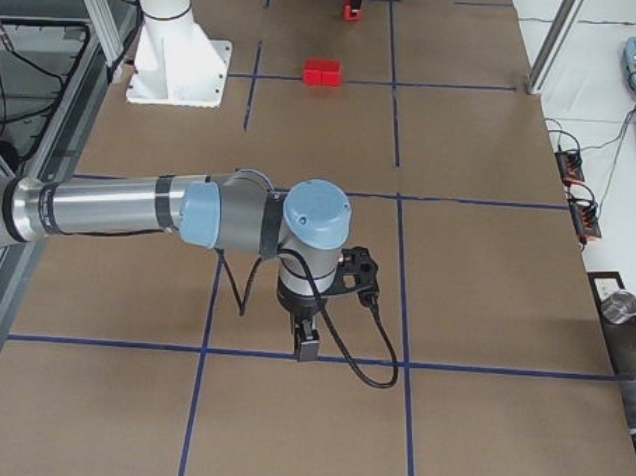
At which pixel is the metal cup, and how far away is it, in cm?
(618, 307), 108.6 cm
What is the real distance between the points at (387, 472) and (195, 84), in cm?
106.2
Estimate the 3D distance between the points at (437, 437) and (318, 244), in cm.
56.4
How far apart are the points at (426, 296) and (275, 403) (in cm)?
38.1
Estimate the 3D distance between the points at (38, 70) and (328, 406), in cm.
231.8
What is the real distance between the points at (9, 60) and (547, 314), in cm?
270.0
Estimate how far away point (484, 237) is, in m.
1.18
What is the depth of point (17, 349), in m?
1.02
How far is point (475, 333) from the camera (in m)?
1.04
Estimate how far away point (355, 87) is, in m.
1.46
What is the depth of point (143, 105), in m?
1.41
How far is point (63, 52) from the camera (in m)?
2.65
